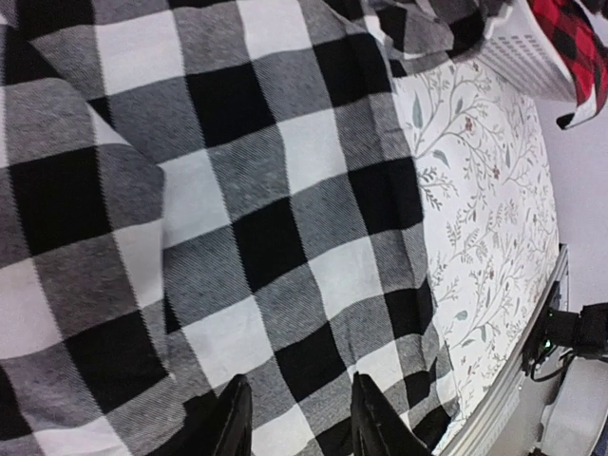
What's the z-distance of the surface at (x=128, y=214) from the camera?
118mm.
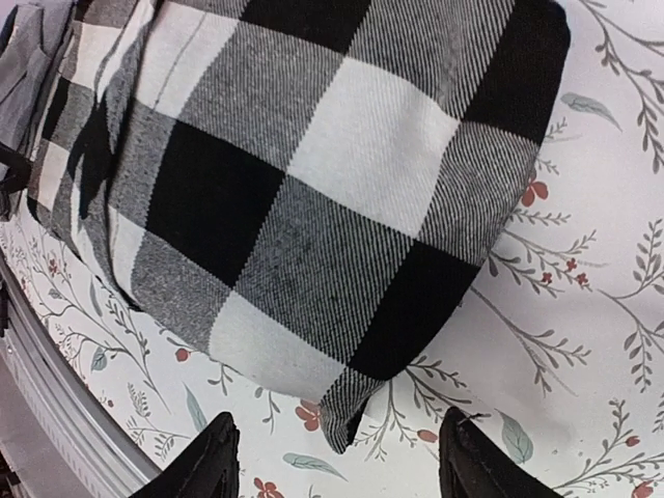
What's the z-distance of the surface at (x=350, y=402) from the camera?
101mm.
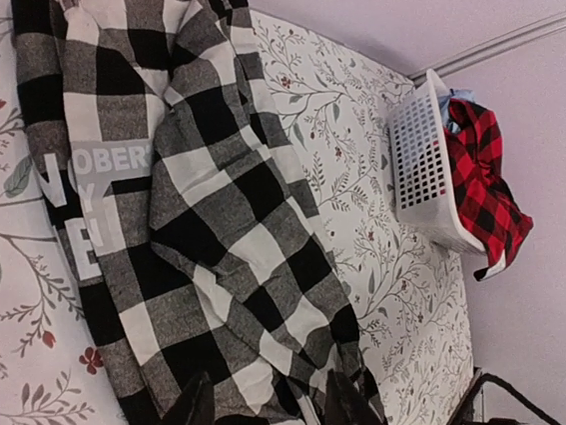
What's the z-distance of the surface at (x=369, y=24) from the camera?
478mm.
